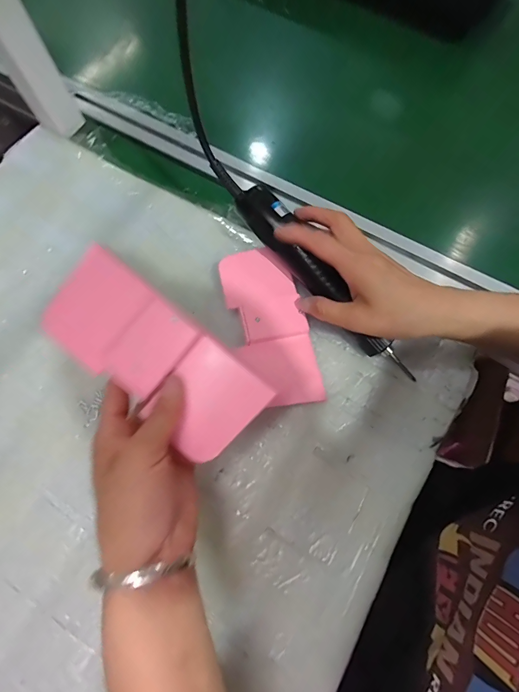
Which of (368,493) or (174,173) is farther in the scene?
(174,173)

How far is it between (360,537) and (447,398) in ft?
0.49

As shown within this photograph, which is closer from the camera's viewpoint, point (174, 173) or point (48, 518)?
point (48, 518)

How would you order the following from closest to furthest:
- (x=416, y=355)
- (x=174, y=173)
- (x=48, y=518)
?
(x=48, y=518) < (x=416, y=355) < (x=174, y=173)

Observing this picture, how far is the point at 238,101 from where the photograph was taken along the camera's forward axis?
699mm

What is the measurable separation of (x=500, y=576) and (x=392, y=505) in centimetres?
12.3

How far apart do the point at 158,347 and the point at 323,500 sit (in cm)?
19.6

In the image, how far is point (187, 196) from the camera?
16.23 inches

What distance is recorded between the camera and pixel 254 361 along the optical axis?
314mm

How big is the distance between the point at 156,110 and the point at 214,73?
317 mm

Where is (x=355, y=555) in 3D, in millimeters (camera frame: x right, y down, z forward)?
(80, 173, 284)

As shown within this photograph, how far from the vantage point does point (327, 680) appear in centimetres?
26.1

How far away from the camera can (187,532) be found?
0.676 ft

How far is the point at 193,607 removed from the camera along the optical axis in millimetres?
198

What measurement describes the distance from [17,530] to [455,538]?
1.128 feet

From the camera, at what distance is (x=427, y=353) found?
1.145 ft

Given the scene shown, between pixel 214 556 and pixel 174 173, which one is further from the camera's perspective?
pixel 174 173

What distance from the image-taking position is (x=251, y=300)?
33.5cm

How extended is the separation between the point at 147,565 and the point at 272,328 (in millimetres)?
206

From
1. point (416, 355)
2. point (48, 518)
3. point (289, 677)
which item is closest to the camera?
point (289, 677)

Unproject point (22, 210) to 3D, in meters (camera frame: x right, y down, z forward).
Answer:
(-0.281, -0.161, 0.406)

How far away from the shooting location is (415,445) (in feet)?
1.03

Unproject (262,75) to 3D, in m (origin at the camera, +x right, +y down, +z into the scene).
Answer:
(0.005, -0.504, 0.640)
